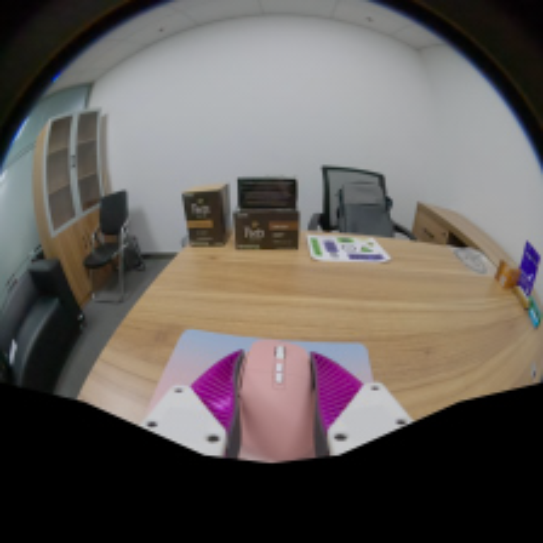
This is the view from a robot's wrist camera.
From the lens, the office chairs at [357, 199] is about 1.07 m away.
The z-distance from the camera to the boxes at [243, 219] is 0.47 m.
The z-distance from the camera to the grey mat at [199, 364] is 0.24 m.
Weighing the table at [364, 304] against the pink mouse at [282, 401] for camera distance, the nearer is the pink mouse.
The grey mat at [199, 364] lies at a distance from the table at [364, 304] of about 0.28 m.
From the lens, pixel [289, 246] is about 0.50 m away.
Pixel [110, 359] and pixel [427, 190] differ in depth, and the closer of them is pixel [110, 359].
In camera coordinates, pixel [367, 216] has a depth of 1.04 m.
